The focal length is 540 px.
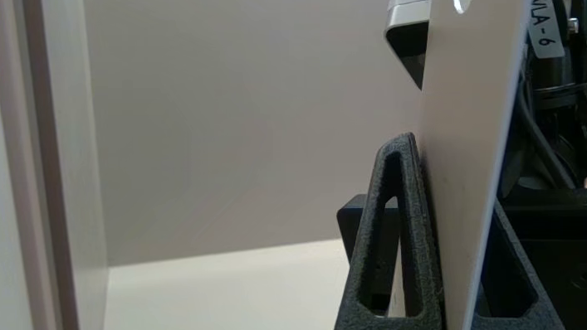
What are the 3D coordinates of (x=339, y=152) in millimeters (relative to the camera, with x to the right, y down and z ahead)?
(96, -26, 1138)

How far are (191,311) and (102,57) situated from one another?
1.499 feet

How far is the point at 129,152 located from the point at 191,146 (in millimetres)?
108

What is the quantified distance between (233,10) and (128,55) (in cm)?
19.7

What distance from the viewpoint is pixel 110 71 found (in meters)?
0.990

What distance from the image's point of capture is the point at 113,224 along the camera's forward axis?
1.069 m

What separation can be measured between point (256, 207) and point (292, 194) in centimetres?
7.7

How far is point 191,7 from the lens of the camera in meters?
0.989

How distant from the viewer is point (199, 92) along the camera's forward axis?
1036mm

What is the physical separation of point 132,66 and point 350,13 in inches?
16.19

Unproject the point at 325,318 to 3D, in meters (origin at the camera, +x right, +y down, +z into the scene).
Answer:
(0.054, 0.262, 0.921)

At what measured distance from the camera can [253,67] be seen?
3.426 feet

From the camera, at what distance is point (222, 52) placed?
1024mm

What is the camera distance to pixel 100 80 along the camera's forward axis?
3.253 feet

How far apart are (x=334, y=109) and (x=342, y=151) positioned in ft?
0.303

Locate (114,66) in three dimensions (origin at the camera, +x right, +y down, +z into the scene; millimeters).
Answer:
(-301, -168, 990)

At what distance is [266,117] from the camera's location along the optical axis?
1078 millimetres

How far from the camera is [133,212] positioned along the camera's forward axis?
1071 mm
